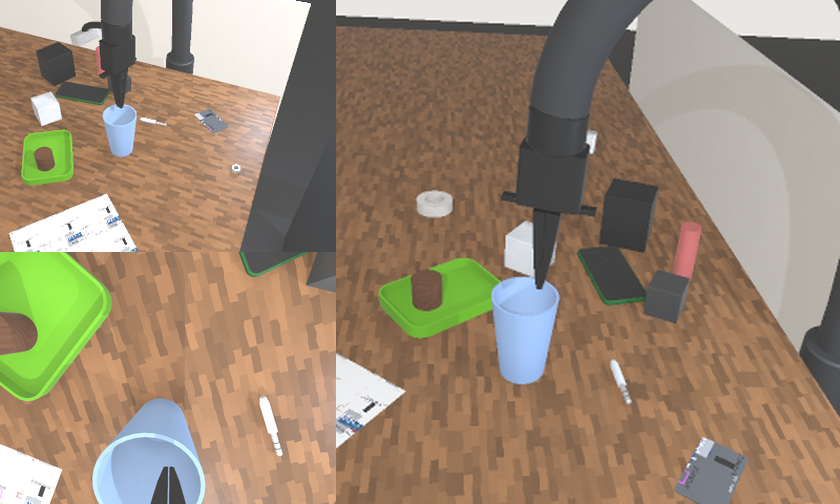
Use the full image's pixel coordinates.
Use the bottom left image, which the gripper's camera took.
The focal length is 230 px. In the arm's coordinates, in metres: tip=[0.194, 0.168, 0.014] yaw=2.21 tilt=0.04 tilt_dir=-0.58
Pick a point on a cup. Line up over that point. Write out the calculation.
Cup: at (148, 458)
Where the gripper would land: (173, 412)
Error right in the picture ≈ -0.024 m
Error up in the picture ≈ -0.038 m
Picture right, in the arm's axes = (cos(yaw), sin(yaw)) = (cos(2.21), sin(2.21)) = (-0.597, 0.803)
Picture up, in the arm's axes = (-sin(yaw), cos(yaw)) = (-0.803, -0.597)
Move = error right * picture right + error up * picture up = -0.024 * (-0.597, 0.803) + (-0.038) * (-0.803, -0.597) = (0.045, 0.003) m
New position = tip + move = (0.194, 0.168) + (0.045, 0.003) = (0.239, 0.171) m
Length of the move = sqrt(0.045^2 + 0.003^2) = 0.045 m
Lined up before moving (within 0.02 m)? 0.045 >= 0.02, so no
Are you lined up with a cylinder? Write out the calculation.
Cylinder: at (16, 333)
Where the gripper would land: (173, 412)
Error right in the picture ≈ -0.147 m
Error up in the picture ≈ 0.086 m
Picture right, in the arm's axes = (cos(yaw), sin(yaw)) = (cos(2.21), sin(2.21)) = (-0.597, 0.803)
Picture up, in the arm's axes = (-sin(yaw), cos(yaw)) = (-0.803, -0.597)
Move = error right * picture right + error up * picture up = -0.147 * (-0.597, 0.803) + 0.086 * (-0.803, -0.597) = (0.019, -0.169) m
New position = tip + move = (0.194, 0.168) + (0.019, -0.169) = (0.213, -0.001) m
Length of the move = sqrt(0.019^2 + (-0.169)^2) = 0.170 m
Lined up (within 0.02 m)? 0.170 >= 0.02, so no
